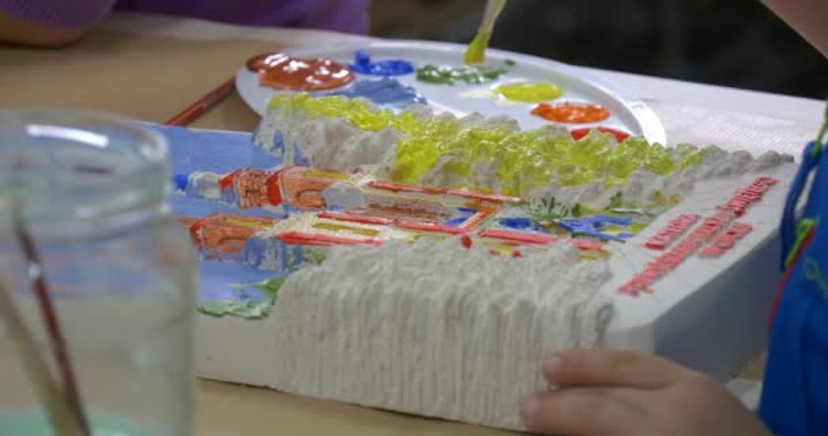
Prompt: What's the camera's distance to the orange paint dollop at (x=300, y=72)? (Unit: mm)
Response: The orange paint dollop at (x=300, y=72) sits about 1055 millimetres away.

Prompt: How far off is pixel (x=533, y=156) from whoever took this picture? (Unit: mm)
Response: 833 millimetres.

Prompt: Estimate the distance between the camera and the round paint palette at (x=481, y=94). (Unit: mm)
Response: Looks like 1052 millimetres.

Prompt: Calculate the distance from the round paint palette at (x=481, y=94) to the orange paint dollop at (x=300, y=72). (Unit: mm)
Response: They're about 99 millimetres apart.

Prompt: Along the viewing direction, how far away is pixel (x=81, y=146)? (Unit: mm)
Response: It's roughly 604 millimetres from the lens.

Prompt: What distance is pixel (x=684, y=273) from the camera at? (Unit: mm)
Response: It's roughly 742 millimetres from the lens.

